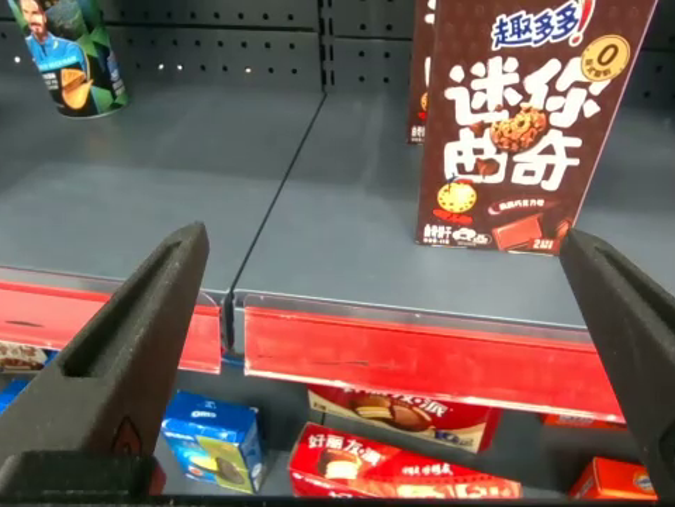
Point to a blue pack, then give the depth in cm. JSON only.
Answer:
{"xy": [211, 437], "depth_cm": 50.2}

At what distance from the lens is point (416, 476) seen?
1.565 feet

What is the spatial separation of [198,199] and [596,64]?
261 mm

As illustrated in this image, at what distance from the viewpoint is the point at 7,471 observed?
0.192 feet

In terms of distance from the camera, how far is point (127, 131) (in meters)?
0.418

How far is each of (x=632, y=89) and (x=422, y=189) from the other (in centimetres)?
29.8

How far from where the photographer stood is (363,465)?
48.9 cm

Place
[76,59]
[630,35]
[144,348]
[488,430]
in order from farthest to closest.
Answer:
[488,430], [76,59], [630,35], [144,348]

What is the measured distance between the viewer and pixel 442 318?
0.246 meters

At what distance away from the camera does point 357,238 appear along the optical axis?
29.7cm

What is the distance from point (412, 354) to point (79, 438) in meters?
0.200

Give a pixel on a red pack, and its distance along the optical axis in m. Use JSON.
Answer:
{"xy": [386, 458], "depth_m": 0.493}

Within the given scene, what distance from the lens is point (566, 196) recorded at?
0.248 metres

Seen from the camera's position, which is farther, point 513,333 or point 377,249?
point 377,249

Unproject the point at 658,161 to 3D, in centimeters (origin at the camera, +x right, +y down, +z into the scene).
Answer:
(25.6, -7.4, 35.4)

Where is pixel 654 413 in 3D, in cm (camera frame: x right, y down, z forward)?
(5.7, 2.9, 8.0)

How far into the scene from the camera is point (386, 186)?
13.36 inches

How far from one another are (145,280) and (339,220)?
22.0 cm
